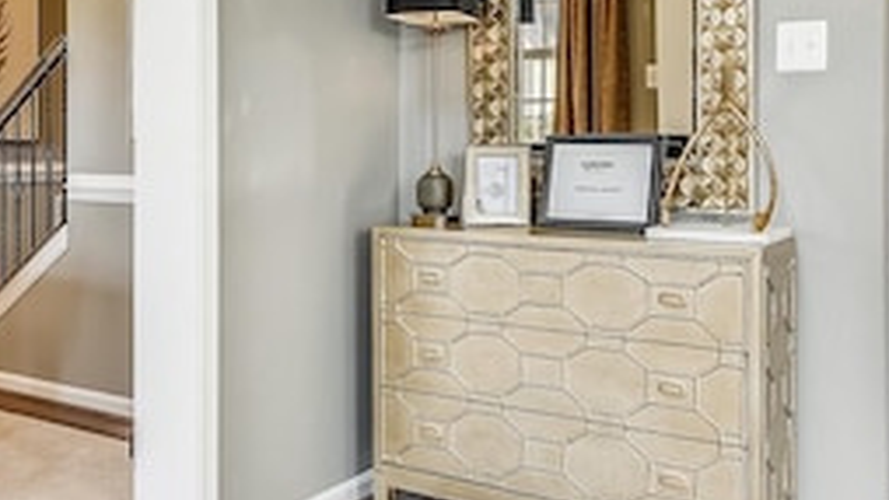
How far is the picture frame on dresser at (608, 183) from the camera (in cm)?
281.2
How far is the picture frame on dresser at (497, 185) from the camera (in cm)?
302.9
